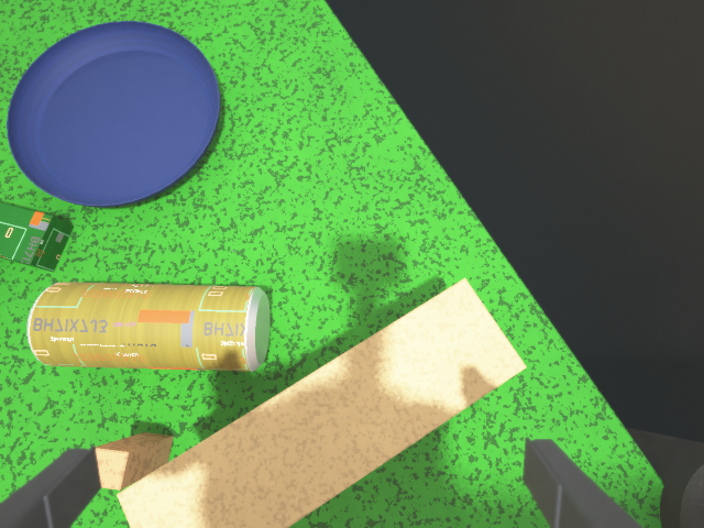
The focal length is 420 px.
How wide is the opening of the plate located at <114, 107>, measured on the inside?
156 millimeters
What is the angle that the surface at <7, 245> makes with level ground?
0°
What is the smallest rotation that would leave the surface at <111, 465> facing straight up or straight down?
0°
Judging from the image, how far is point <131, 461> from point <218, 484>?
86 millimeters
